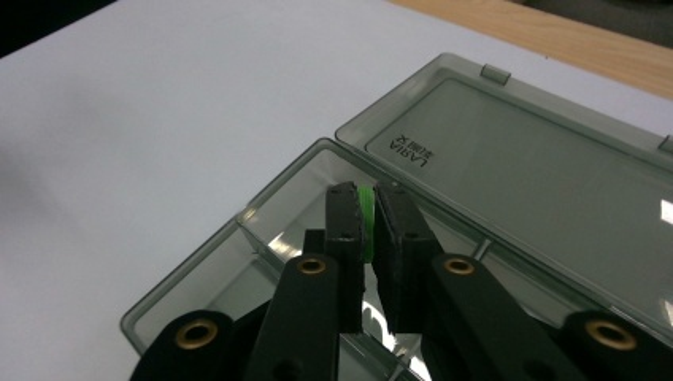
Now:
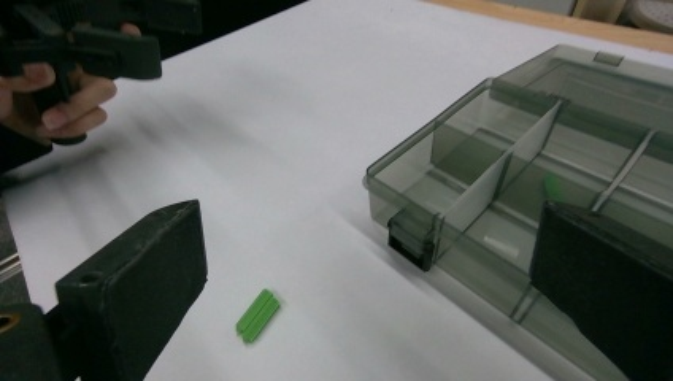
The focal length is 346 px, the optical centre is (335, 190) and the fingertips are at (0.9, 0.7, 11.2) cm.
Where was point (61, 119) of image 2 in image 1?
out of view
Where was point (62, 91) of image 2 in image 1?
out of view
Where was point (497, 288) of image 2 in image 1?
out of view
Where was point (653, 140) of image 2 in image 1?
[489, 249]
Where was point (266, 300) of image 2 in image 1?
out of view
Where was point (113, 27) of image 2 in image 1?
out of view
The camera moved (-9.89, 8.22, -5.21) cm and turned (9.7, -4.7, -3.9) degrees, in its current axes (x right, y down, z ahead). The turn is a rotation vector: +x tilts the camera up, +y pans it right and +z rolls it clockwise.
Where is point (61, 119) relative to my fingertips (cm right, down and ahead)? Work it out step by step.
In image 1: out of view, so can't triangulate
Estimated depth ≈ 23.7 cm
Right of the camera ≈ -19.0 cm
Down from the camera ≈ -4.9 cm
Offset = (right, down, depth) - fingertips = (-19.0, -4.9, 23.7) - (0.9, 0.7, 11.2) = (-19.9, -5.6, 12.5) cm
Is that point where the fingertips would close? no
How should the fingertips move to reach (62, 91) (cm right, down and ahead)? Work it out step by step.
In image 1: out of view, so can't triangulate
Estimated depth ≈ 23.5 cm
Right of the camera ≈ -18.8 cm
Down from the camera ≈ -6.8 cm
Offset = (right, down, depth) - fingertips = (-18.8, -6.8, 23.5) - (0.9, 0.7, 11.2) = (-19.7, -7.5, 12.3) cm
Is that point where the fingertips would close? no
